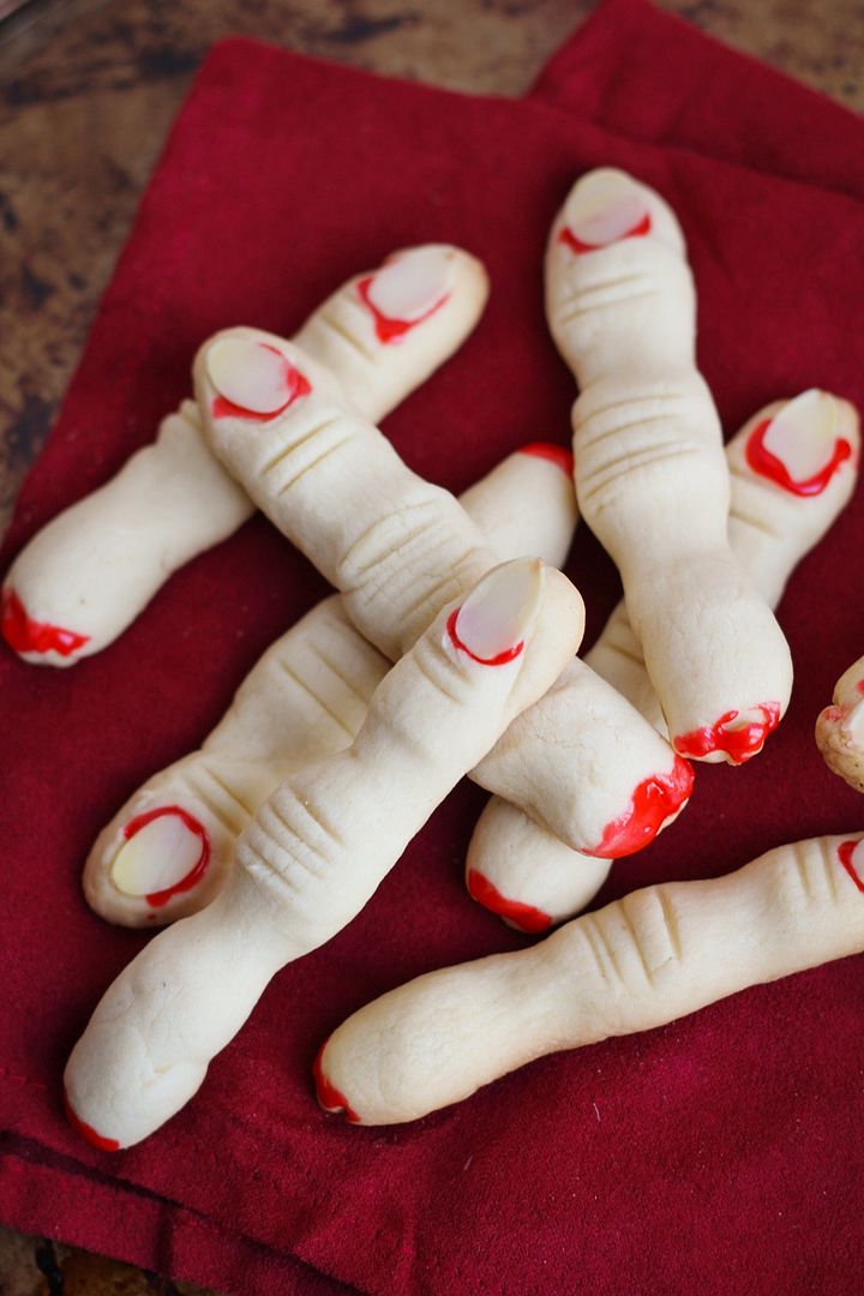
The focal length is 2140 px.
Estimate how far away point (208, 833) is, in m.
0.346
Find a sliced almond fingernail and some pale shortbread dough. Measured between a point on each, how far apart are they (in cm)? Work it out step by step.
Sliced almond fingernail: pixel (499, 613), depth ≈ 31.3 cm
Pale shortbread dough: pixel (659, 466), depth ≈ 35.0 cm
Difference in the image plane ≈ 3.7 cm
Depth difference = 35.0 - 31.3 = 3.7 cm
Total distance = √(difference in the image plane² + depth difference²) = √(3.7² + 3.7²) = 5.2 cm
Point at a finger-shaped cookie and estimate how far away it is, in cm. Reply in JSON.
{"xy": [321, 849], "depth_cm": 31.9}
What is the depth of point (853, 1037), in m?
0.345
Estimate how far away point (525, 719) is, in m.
0.329
